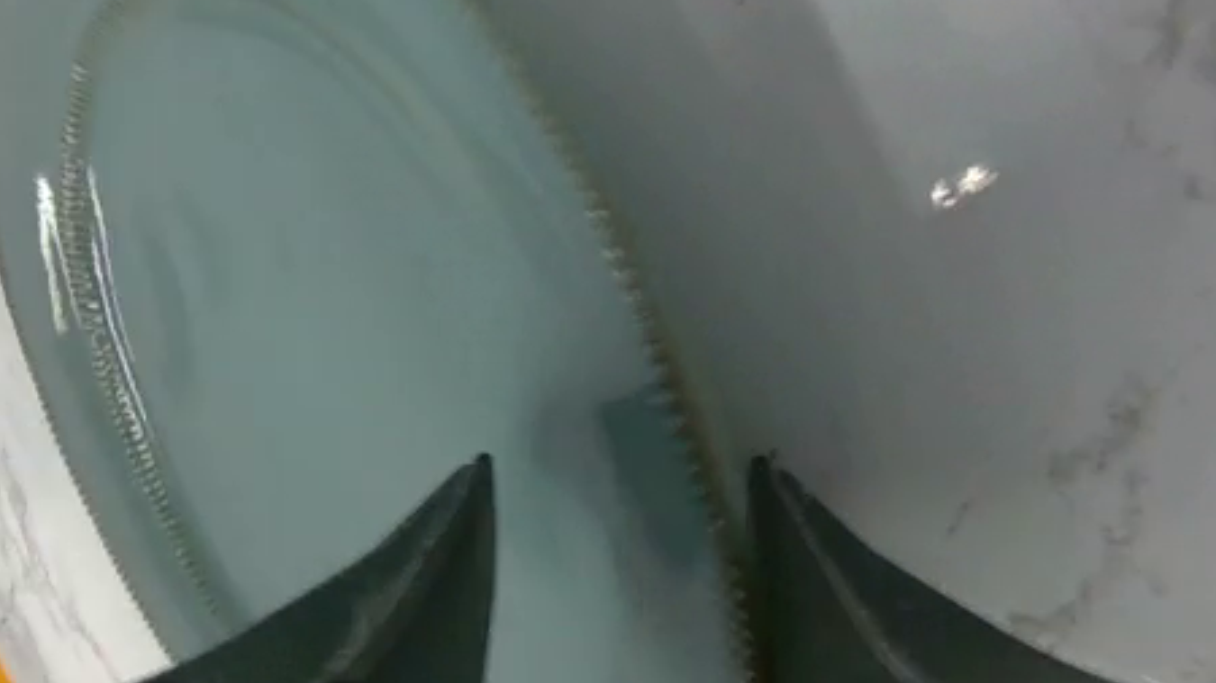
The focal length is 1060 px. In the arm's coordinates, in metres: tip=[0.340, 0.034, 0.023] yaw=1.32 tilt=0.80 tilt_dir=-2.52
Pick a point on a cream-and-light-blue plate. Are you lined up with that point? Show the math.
Cream-and-light-blue plate: at (314, 271)
Going straight down, the gripper lands at: (632, 484)
Gap right in the image ~ -0.071 m
Gap up in the image ~ 0.018 m
Image right, in the arm's axes = (cos(yaw), sin(yaw)) = (cos(1.32), sin(1.32)) = (0.248, 0.969)
Image up, in the arm's axes = (-sin(yaw), cos(yaw)) = (-0.969, 0.248)
Move = gap right * image right + gap up * image up = -0.071 * (0.248, 0.969) + 0.018 * (-0.969, 0.248) = (-0.035, -0.064) m
Target = tip + move = (0.340, 0.034) + (-0.035, -0.064) = (0.305, -0.030) m
Distance to move = sqrt((-0.035)**2 + (-0.064)**2) = 0.073 m
Lined up (within 0.02 m)? 0.073 >= 0.02, so no
